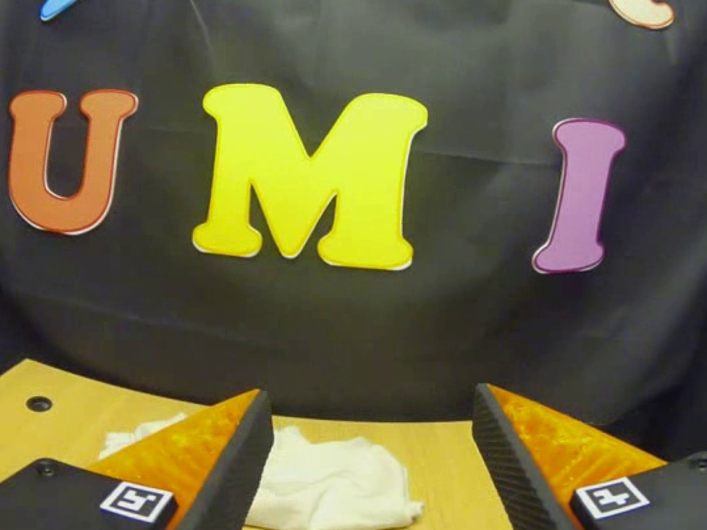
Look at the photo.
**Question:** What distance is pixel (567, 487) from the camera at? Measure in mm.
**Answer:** 81 millimeters

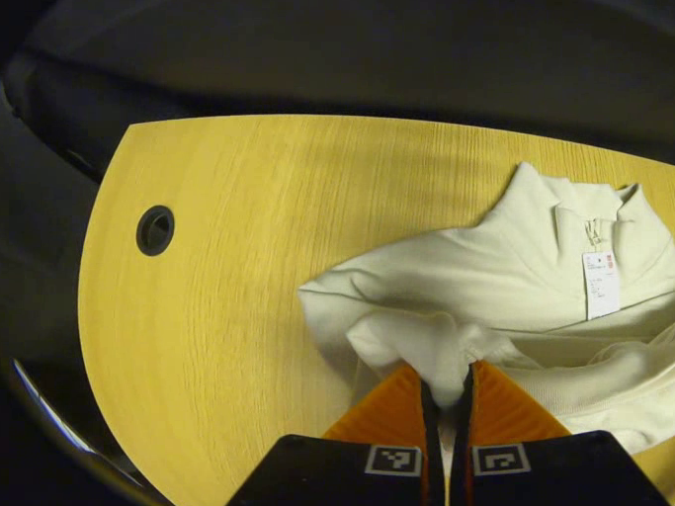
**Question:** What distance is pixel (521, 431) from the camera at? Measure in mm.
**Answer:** 73 millimeters

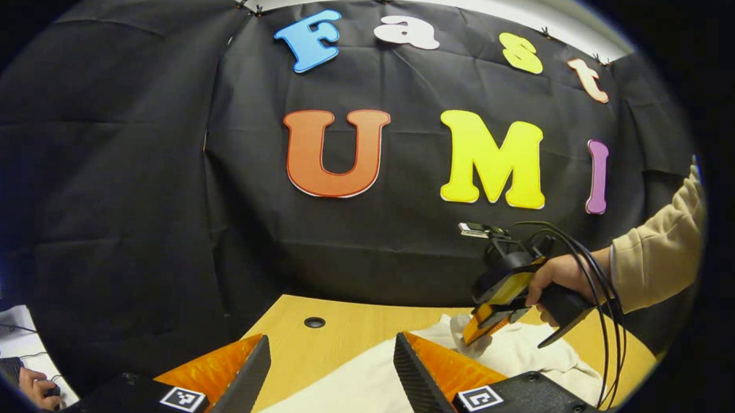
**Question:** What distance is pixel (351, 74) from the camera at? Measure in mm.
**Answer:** 685 millimeters

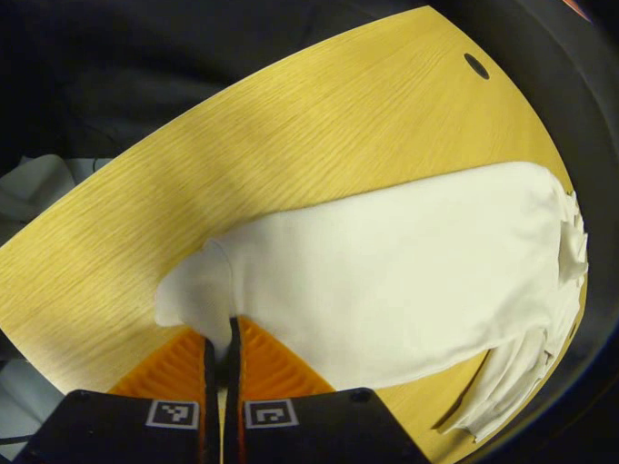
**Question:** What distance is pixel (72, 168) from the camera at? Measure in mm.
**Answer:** 764 millimeters

